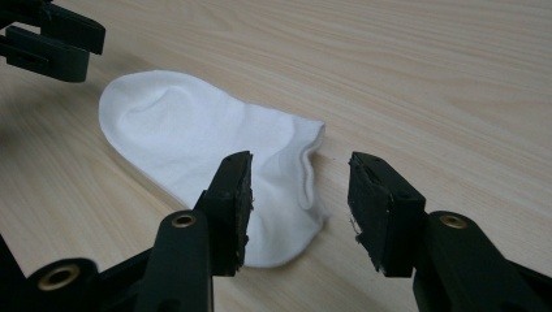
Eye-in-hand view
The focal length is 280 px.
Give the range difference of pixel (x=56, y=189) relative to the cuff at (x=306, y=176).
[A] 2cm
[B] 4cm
[B] 4cm
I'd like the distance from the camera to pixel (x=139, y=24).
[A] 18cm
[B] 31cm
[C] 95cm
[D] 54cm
[B] 31cm
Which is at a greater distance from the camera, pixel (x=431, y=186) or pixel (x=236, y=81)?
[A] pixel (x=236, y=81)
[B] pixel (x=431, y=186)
[A] pixel (x=236, y=81)
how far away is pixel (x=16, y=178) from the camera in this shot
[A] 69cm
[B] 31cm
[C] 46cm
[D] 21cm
[D] 21cm
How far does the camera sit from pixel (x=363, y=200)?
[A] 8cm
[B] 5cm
[A] 8cm
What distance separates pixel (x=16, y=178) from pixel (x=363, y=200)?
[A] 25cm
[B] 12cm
[A] 25cm
